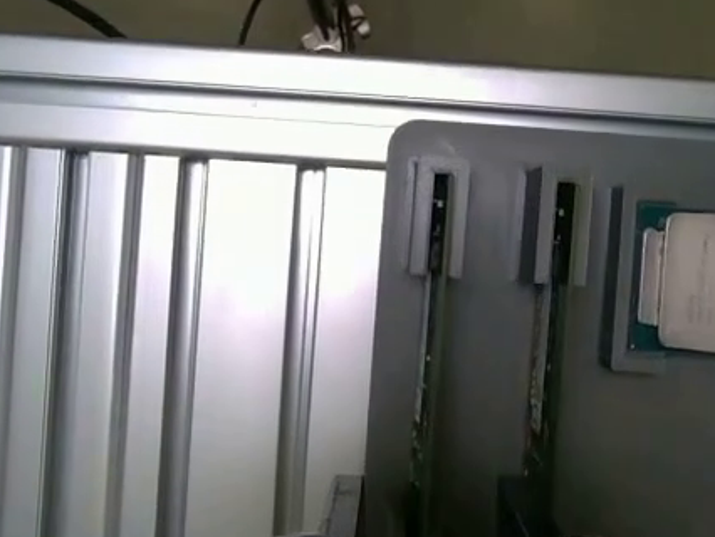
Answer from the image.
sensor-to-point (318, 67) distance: 0.222 m.
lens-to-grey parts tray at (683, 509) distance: 0.210 m.
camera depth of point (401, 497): 0.212 m.
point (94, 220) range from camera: 0.226 m.
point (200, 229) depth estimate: 0.226 m.
